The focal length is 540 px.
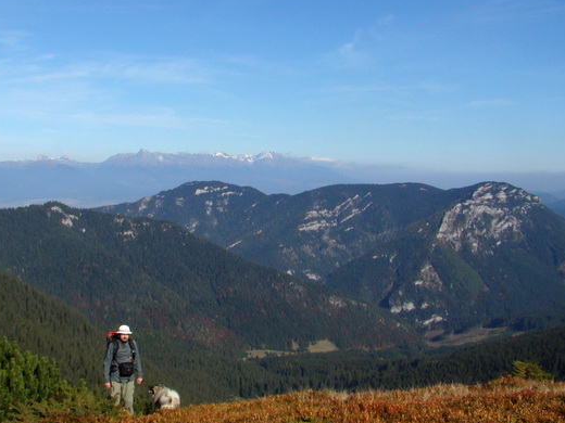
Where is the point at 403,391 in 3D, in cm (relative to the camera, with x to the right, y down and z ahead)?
(422, 646, 2034)

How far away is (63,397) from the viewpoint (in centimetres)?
1733

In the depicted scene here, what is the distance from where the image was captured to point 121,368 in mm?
18804

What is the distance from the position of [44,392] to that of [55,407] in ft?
5.82

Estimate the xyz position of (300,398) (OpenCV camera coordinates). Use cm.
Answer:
(52, 635, 1875)

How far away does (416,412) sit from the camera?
14.7 meters

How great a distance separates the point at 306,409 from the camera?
16174 mm

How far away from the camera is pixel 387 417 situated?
1451 centimetres

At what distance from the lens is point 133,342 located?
19038mm

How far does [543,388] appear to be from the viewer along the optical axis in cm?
1773

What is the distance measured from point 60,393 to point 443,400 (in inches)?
478

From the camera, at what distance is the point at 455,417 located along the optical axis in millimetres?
14149

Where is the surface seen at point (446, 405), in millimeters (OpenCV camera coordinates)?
(4428, 5376, 15868)

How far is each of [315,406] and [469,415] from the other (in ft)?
14.7

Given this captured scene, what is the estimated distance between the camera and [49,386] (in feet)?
58.1
